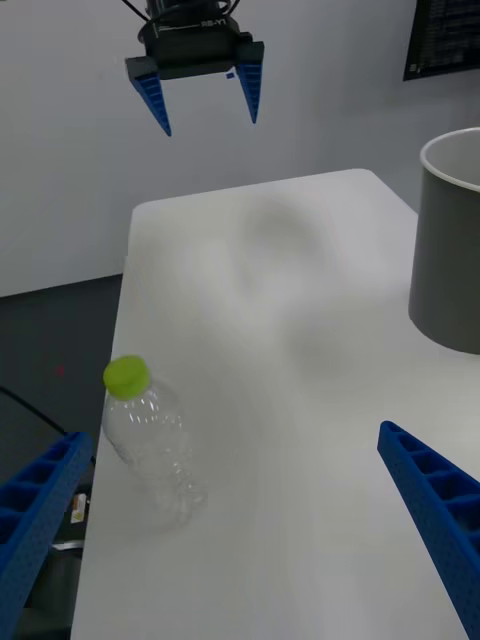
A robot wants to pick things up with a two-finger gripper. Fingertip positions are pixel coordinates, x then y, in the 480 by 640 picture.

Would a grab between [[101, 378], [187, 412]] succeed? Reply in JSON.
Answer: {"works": true}

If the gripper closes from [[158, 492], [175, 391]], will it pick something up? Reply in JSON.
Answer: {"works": false, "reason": "slips"}

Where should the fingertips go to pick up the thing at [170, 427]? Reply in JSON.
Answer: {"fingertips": [[79, 403], [193, 407]]}

